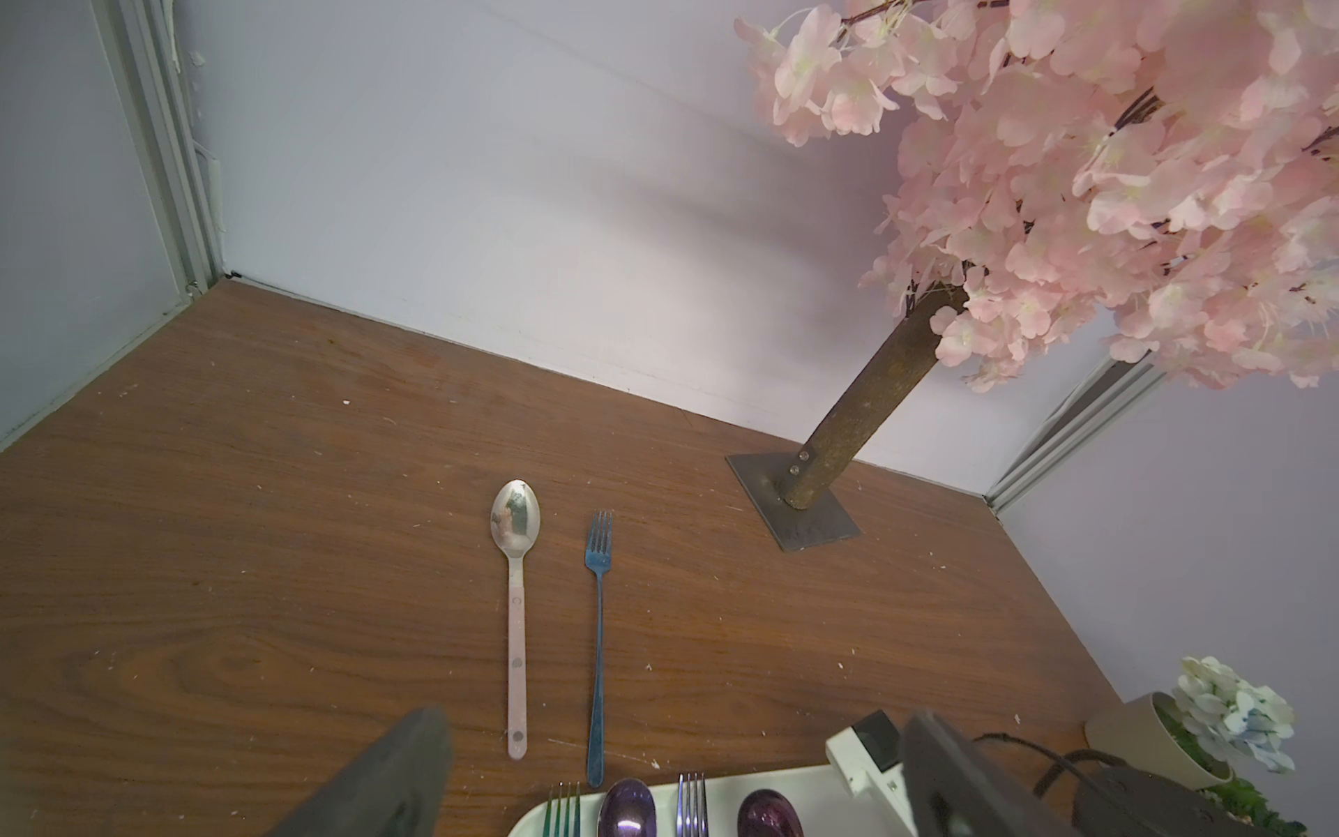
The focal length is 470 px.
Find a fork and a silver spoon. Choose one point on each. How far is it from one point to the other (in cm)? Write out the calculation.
Fork: pixel (602, 527), depth: about 47.1 cm
Silver spoon: pixel (513, 521), depth: about 41.2 cm
Difference across the image: about 7.0 cm
Depth difference = 47.1 - 41.2 = 5.9 cm
Distance = sqrt(difference across the image^2 + depth difference^2) = sqrt(7.0^2 + 5.9^2) = 9.2 cm
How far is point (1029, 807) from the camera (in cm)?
6.7
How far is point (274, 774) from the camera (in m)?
0.26
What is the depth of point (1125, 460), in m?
0.75
